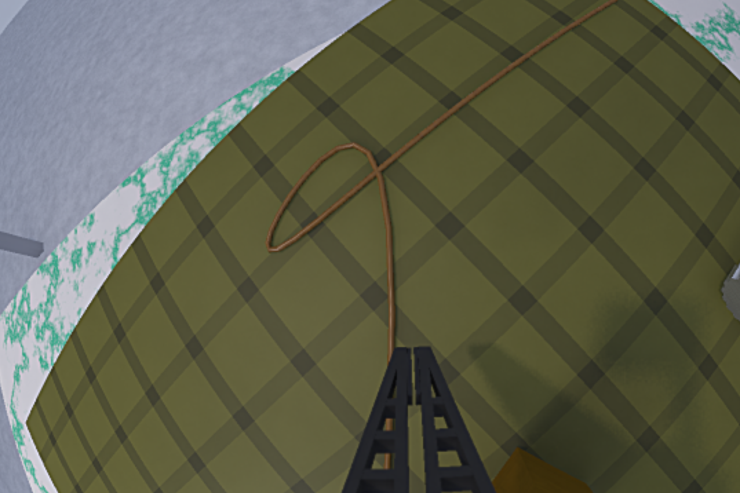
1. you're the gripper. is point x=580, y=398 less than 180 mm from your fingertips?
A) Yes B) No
A
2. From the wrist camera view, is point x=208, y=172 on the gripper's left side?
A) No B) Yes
B
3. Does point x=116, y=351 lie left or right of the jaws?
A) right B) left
B
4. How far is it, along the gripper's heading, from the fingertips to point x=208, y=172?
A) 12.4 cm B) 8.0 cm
A
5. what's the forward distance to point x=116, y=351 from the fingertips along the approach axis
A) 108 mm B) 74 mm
B
